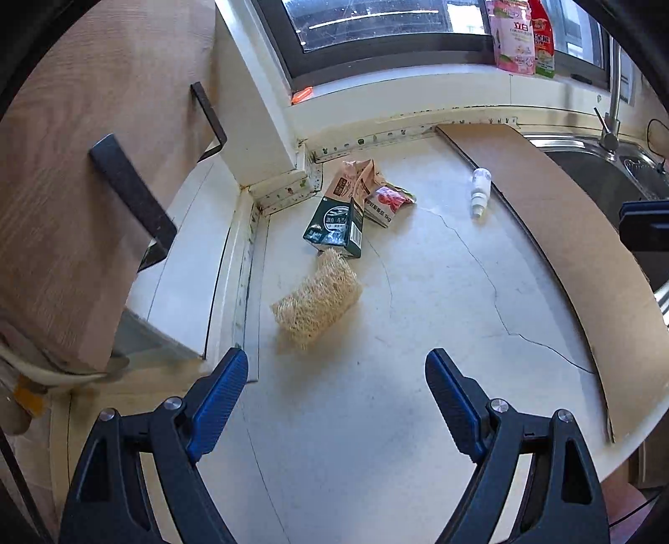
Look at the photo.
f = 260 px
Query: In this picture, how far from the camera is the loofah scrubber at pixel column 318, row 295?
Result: I'd say 20.1 cm.
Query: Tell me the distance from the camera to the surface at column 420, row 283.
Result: Maybe 22.9 cm.
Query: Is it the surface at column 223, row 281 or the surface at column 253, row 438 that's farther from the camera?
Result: It's the surface at column 223, row 281.
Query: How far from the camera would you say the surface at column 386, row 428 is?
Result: Estimated at 16.8 cm.
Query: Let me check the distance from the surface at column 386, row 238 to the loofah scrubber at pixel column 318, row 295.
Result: Around 11.5 cm, point to point.
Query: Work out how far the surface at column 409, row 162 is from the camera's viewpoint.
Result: Maybe 34.5 cm.
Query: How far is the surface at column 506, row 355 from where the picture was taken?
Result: Roughly 16.7 cm.
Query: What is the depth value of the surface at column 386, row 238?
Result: The camera is 27.2 cm from the surface at column 386, row 238.
